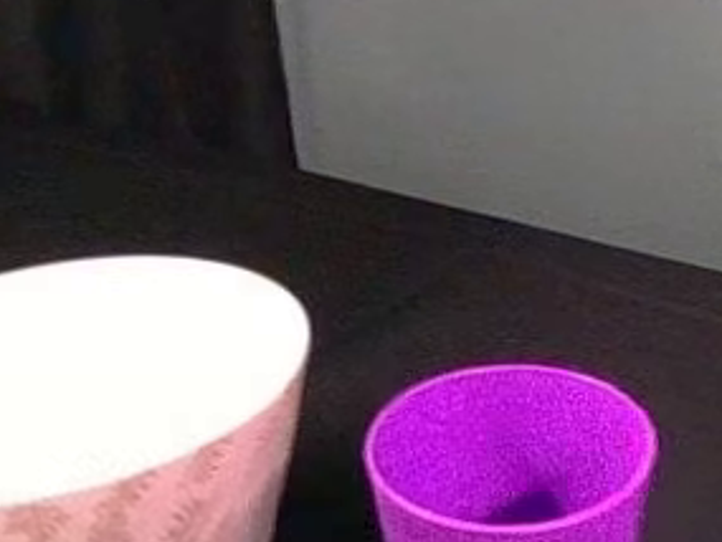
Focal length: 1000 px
**Question:** Is point <589, 322> nearer to the point the photo was taken from than the bowl at pixel <49, 452>? True or false?
**Answer:** False.

**Question:** I'd like to know the distance between the bowl at pixel <49, 452> and point <662, 6>.
**Answer:** 0.599 metres.

**Question:** Which of point <411, 148> and point <274, 297> is at the greater distance from the camera?
**Answer:** Point <411, 148>.

